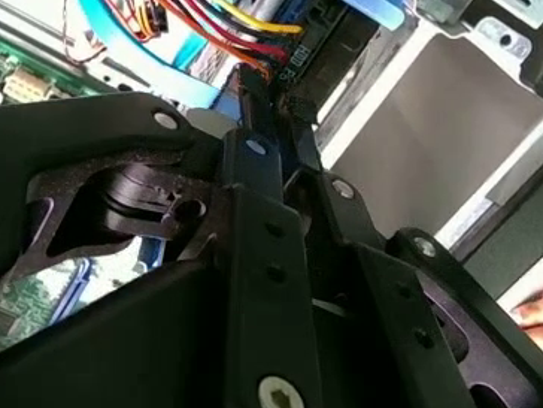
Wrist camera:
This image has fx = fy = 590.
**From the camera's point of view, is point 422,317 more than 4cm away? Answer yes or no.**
Yes.

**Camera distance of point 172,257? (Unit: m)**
The camera is 0.112m from point 172,257.

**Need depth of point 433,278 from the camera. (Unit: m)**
It's roughly 0.117m from the lens.

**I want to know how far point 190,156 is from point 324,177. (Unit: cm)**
3.2cm

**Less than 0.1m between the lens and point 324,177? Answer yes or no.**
No.

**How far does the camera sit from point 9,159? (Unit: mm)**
About 79mm from the camera.

